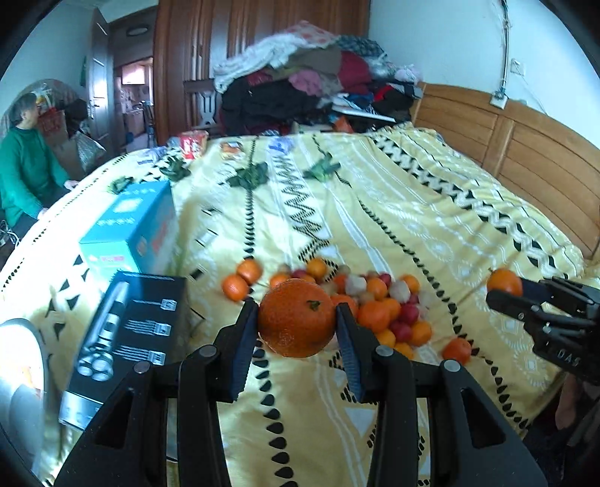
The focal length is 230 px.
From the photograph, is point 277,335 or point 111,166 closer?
point 277,335

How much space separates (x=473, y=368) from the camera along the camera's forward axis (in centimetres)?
22.3

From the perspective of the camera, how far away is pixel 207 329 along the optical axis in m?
0.274

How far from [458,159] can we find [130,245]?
3.676ft

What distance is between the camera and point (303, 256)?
0.420m

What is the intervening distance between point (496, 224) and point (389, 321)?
1.569 feet

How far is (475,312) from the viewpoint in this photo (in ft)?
0.991

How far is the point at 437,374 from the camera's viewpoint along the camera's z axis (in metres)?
0.062

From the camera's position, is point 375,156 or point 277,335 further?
point 375,156

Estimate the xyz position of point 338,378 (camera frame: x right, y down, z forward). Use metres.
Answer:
(0.047, 0.155, 0.242)

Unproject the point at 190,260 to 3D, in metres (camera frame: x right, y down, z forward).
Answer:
(-0.195, 0.020, 0.381)

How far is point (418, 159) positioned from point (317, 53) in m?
1.056

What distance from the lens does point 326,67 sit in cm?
113.8

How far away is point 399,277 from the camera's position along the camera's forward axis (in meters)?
0.376

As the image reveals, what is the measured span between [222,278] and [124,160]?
3.333ft

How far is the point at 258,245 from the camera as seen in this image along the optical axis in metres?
0.425

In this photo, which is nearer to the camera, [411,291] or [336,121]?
[411,291]
